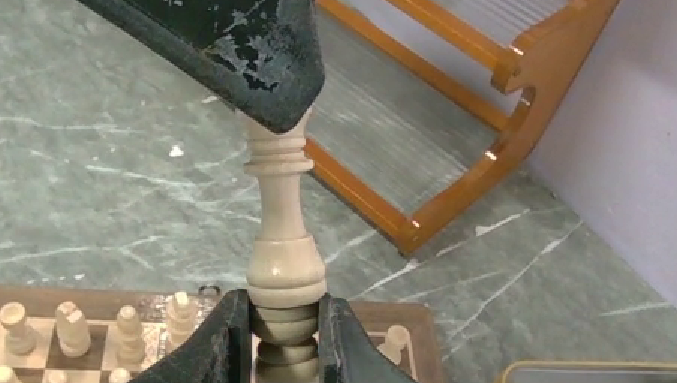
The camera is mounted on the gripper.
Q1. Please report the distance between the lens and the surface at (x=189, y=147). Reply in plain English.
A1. It's roughly 52.6 cm from the lens.

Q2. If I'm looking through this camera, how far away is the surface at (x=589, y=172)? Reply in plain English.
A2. Roughly 54.9 cm from the viewpoint.

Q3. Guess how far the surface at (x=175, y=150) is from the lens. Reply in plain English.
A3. Depth: 52.0 cm.

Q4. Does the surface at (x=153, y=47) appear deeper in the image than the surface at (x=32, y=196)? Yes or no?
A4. No

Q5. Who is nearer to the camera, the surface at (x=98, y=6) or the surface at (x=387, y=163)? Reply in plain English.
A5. Looks like the surface at (x=98, y=6).

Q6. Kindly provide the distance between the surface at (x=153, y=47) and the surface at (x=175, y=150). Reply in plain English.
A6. Close to 43.1 cm.

